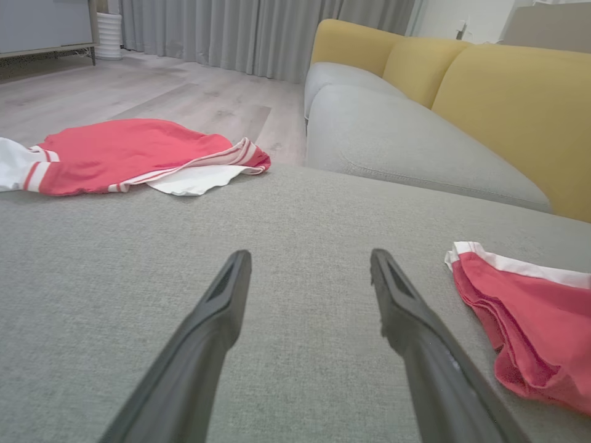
Q1. How far is the spot at (396,91) to the spot at (588,226)? Answer in cm.
A1. 146.4 centimeters

Q2. How far is the spot at (2,200) to the spot at (117,368)? Answer in cm.
A2. 23.2 centimeters

Q3. How far is the spot at (410,215) to the spot at (441,339)? Answer in cm.
A3. 32.0 centimeters

Q4. I'm trying to tell which is farther from the camera, the spot at (358,35) or the spot at (396,91).
A4. The spot at (358,35)

Q5. Can you tell me which is farther away, the spot at (441,339) or the spot at (2,200)?
A5. The spot at (2,200)

